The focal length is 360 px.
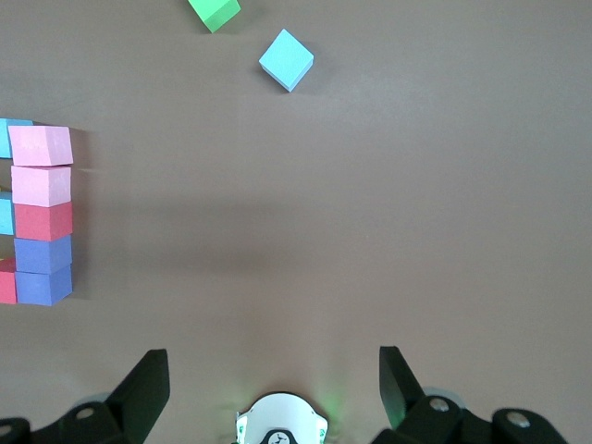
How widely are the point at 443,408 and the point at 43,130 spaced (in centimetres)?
67.0

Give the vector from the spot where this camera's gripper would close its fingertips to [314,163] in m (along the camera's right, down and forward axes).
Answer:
(0.039, -0.165, 0.465)

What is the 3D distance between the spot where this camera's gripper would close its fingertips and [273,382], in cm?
62.3

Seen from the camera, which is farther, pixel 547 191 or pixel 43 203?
pixel 547 191

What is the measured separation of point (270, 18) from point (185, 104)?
200 mm

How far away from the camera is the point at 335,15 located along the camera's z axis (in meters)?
0.576

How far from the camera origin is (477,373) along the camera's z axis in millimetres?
718

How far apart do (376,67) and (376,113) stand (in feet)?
0.239

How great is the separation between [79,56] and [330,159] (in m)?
0.457

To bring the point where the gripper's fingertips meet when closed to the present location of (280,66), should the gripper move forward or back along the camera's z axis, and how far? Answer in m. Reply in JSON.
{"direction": "forward", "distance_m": 0.375}

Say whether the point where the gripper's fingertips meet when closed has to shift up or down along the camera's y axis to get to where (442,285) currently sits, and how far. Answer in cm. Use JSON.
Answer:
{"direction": "down", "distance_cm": 5.8}

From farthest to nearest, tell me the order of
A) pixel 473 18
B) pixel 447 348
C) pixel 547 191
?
pixel 447 348 > pixel 547 191 > pixel 473 18

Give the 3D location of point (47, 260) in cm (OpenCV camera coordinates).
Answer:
(-43.2, 6.4, 61.1)

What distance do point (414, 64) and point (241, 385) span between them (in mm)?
685

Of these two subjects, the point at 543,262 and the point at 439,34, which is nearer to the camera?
the point at 439,34

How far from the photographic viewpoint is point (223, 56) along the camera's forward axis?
591mm

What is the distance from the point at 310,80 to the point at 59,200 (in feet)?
1.571

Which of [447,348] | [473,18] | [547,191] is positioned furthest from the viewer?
[447,348]

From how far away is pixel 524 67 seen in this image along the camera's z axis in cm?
59.0

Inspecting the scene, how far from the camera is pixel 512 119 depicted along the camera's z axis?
608 millimetres

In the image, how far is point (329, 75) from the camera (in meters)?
0.596

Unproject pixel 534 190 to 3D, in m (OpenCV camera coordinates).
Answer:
(0.422, -0.060, 0.634)

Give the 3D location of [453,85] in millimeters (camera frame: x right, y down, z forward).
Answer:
(262, -232, 598)

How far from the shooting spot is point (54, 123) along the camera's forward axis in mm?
618

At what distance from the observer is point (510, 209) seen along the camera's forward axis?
643 millimetres

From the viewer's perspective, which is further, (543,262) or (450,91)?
(543,262)

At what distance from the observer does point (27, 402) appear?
744 mm
